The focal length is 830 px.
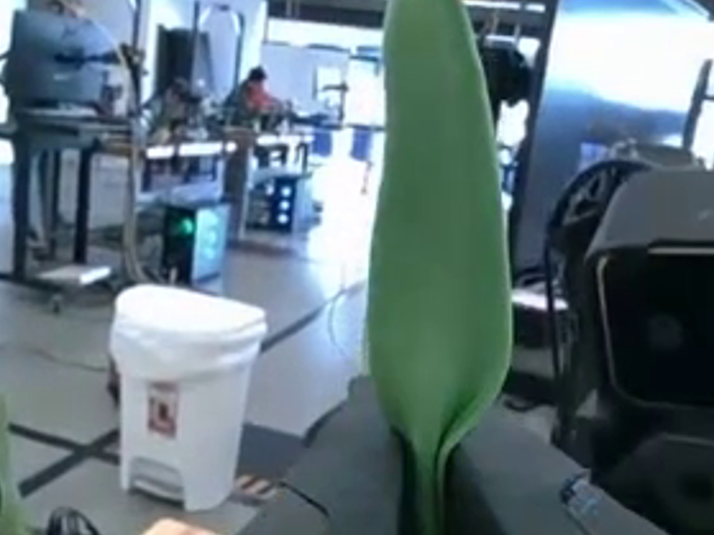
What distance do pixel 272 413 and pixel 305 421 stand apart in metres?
0.148

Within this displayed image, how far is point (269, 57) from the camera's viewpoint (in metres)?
5.330

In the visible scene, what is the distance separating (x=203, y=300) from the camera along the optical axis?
8.283 feet

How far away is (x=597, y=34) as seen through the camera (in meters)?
1.095

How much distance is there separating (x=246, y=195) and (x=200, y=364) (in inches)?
131.54

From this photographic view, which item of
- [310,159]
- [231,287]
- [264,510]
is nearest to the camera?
[264,510]

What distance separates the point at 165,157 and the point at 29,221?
979 millimetres

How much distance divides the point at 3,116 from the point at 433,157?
464.0 cm

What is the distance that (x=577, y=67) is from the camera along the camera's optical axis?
1.062 m

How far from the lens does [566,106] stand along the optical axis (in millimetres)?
1059

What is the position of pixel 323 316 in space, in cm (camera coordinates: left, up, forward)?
(18.8, -26.9, 457.9)

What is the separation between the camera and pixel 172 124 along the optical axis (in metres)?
5.056

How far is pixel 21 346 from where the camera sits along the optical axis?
3.645 m

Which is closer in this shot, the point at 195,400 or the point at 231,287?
the point at 195,400

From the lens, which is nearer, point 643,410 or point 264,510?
point 264,510

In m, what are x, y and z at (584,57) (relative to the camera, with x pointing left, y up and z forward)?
(-0.289, 0.267, 1.071)

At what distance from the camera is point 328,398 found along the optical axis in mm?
3493

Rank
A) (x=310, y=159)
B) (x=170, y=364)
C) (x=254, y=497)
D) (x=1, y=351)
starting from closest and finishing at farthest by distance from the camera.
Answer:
1. (x=170, y=364)
2. (x=254, y=497)
3. (x=1, y=351)
4. (x=310, y=159)

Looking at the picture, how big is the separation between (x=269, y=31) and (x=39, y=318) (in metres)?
2.409

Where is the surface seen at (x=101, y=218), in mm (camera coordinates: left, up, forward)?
(1558, 294, 4985)

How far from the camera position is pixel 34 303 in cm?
421.1

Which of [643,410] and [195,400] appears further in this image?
[195,400]

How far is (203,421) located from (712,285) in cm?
237.0
